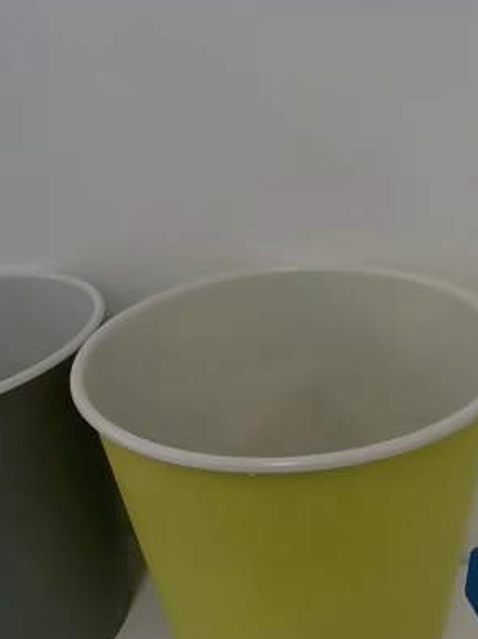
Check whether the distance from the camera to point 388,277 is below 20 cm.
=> No.
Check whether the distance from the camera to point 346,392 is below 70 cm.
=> Yes.
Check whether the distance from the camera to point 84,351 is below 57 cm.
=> Yes.
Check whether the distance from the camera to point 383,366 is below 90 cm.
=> Yes.
